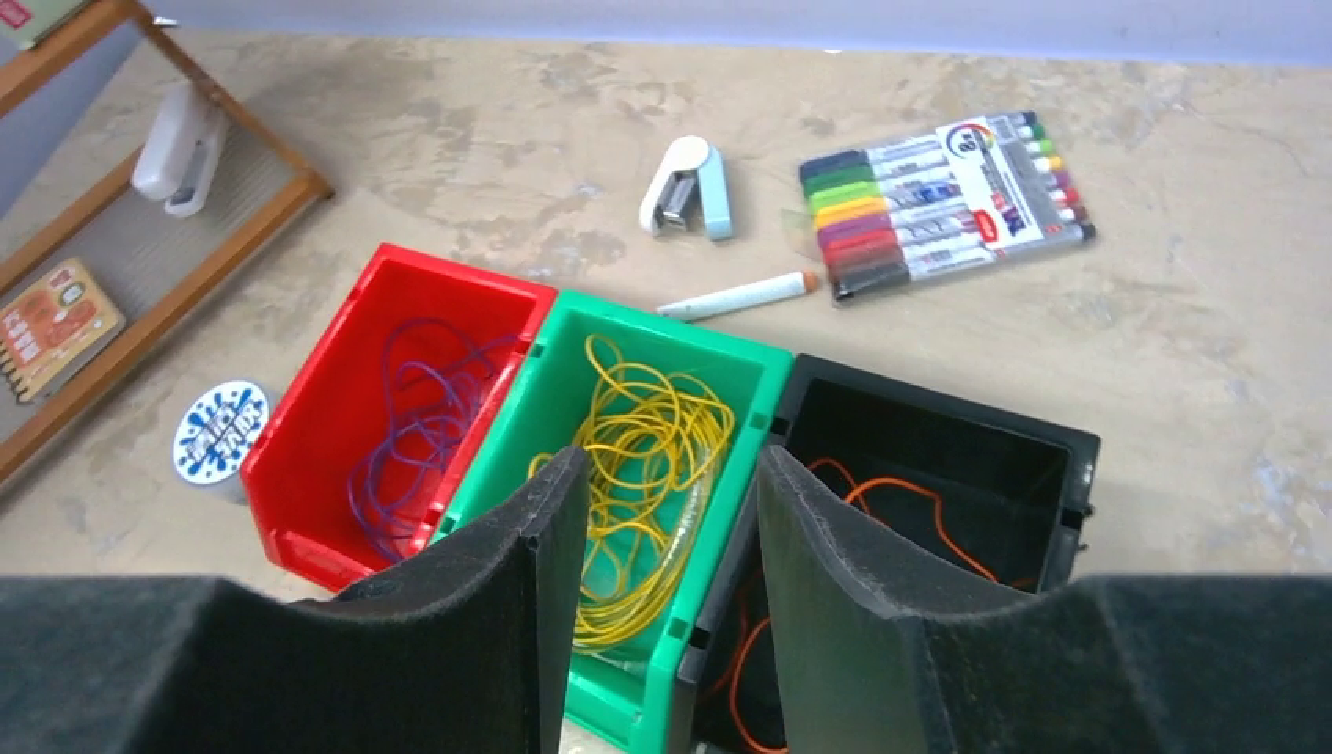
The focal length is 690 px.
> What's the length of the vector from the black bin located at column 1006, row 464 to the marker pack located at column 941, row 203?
about 16.8 centimeters
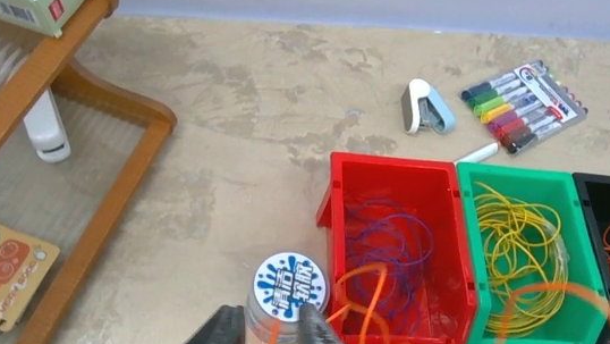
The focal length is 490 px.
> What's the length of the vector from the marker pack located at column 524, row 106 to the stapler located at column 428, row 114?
about 13.6 centimeters
